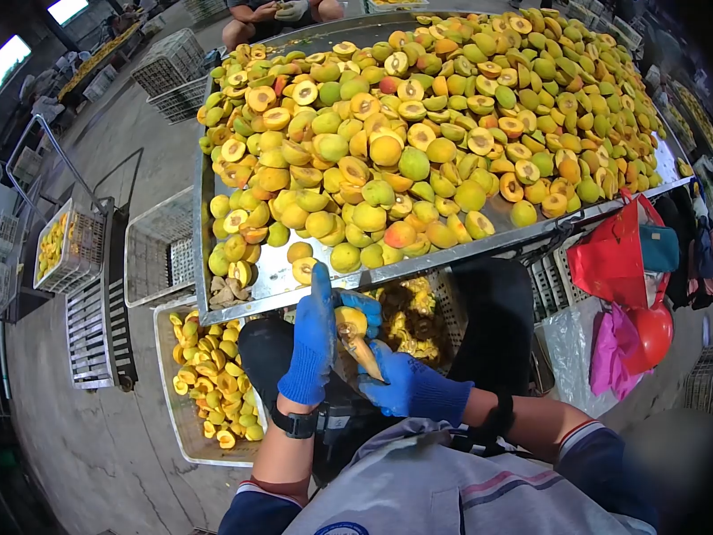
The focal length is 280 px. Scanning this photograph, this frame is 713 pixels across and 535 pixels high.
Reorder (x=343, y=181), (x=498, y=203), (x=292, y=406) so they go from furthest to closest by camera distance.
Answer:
(x=498, y=203) → (x=343, y=181) → (x=292, y=406)

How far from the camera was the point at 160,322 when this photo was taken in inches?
28.87

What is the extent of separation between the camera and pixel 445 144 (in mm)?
492

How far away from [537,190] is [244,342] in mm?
695

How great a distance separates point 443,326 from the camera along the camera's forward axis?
81.9 cm

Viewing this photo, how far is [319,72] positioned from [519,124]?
497 mm

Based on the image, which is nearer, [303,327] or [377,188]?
[303,327]

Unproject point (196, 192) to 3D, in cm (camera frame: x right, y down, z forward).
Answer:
(-40.8, -19.4, 59.7)

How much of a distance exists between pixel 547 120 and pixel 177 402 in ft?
4.86

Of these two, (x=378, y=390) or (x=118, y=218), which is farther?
(x=118, y=218)

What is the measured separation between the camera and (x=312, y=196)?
1.561ft

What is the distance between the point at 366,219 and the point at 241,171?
0.33 m

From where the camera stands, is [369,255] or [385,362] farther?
[369,255]

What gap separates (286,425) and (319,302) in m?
0.16

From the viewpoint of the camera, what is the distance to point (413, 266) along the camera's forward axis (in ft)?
1.61

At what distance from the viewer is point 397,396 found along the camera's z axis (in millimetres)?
288

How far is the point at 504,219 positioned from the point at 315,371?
516 mm

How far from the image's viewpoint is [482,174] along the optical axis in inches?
20.83

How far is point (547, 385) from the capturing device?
2.139 ft

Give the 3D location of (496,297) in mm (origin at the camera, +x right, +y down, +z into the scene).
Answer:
(244, 51, 432)

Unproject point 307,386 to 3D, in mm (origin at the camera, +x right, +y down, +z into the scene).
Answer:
(-55, 136, 287)

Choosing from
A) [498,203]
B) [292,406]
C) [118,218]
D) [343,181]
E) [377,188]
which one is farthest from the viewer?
[118,218]

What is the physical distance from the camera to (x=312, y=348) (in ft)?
0.94
